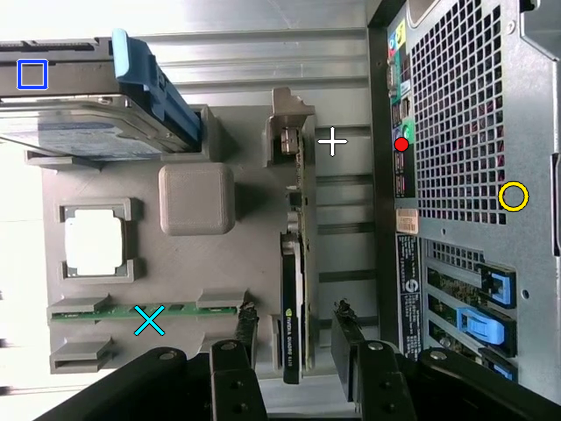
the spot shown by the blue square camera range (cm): 12
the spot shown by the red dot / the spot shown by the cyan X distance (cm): 24
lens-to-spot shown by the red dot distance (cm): 25
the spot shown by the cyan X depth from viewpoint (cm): 28
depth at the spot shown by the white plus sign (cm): 28
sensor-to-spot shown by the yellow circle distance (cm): 14
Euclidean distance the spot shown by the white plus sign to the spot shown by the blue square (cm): 21
